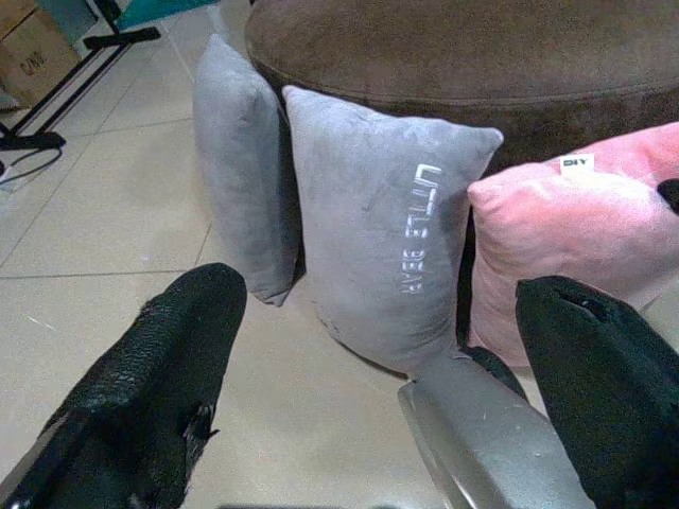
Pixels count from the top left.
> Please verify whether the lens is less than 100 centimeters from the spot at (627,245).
Yes.
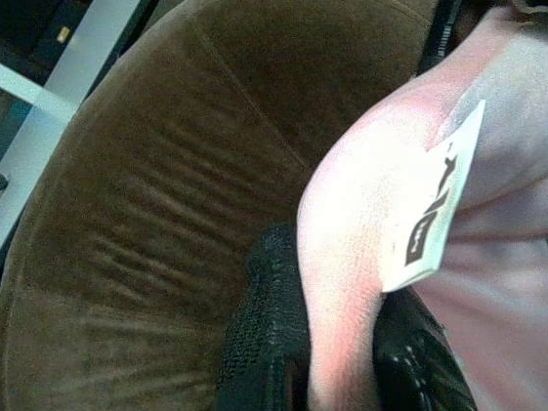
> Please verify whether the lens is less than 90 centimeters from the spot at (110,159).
Yes.
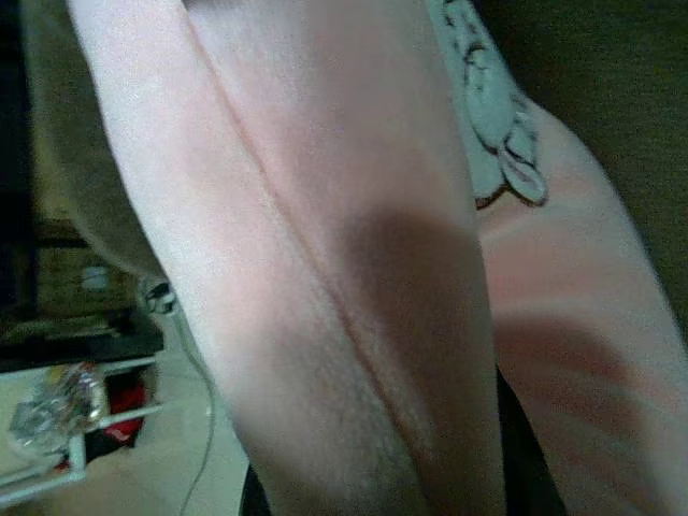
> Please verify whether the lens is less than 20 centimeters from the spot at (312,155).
Yes.
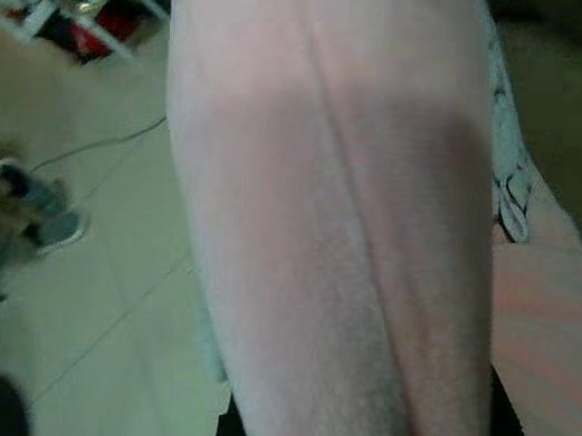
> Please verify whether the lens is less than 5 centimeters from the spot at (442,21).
No.
